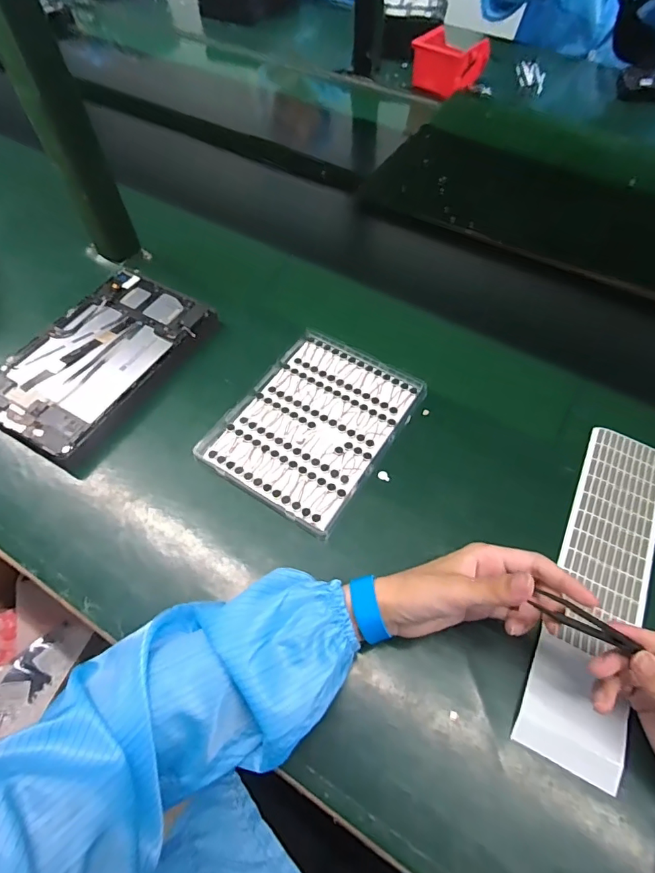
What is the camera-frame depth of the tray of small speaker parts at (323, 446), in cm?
51.4
